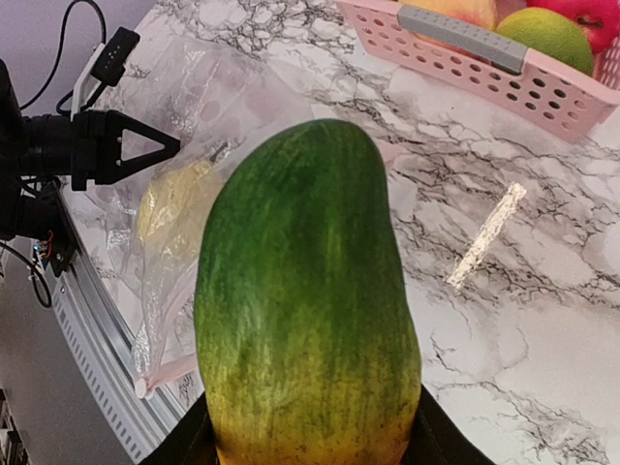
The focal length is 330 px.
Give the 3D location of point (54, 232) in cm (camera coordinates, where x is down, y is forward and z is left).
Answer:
(0.3, 40.7, 37.4)

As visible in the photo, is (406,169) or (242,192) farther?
(406,169)

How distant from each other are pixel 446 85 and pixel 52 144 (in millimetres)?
333

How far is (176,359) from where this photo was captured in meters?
0.275

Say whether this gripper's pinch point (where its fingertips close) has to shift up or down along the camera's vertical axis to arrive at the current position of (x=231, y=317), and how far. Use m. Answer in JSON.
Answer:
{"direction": "up", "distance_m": 0.032}

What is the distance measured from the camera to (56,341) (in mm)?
379

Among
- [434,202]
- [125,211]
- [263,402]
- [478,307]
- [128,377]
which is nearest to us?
[263,402]

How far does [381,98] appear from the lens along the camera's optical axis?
0.252 meters

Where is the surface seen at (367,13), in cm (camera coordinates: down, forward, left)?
(-15.3, 19.8, -4.6)

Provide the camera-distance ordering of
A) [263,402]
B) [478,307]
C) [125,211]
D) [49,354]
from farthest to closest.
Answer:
[49,354]
[125,211]
[478,307]
[263,402]

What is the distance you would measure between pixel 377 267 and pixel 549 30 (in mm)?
190

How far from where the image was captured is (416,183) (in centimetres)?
22.9

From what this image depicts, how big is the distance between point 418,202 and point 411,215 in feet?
0.034

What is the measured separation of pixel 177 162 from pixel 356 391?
32.0 cm

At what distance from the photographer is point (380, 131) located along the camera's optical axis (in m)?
0.247

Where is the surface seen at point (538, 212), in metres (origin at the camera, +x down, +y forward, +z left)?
(-0.012, 0.189, -0.161)

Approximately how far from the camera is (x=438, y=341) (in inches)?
7.96

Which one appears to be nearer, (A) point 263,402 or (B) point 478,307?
(A) point 263,402

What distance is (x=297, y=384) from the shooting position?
0.206 ft

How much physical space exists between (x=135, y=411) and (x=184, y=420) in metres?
0.311

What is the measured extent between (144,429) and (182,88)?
388 millimetres

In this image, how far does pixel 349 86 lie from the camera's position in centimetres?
26.6

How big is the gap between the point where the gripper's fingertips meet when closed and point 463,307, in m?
0.149

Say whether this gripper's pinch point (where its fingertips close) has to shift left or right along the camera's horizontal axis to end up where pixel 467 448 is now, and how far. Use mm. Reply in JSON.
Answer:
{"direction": "right", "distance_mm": 33}

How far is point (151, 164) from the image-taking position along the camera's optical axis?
0.976 feet

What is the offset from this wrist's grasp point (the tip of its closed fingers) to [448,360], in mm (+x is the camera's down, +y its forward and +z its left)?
(36, 103, -94)

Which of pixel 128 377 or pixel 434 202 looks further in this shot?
pixel 128 377
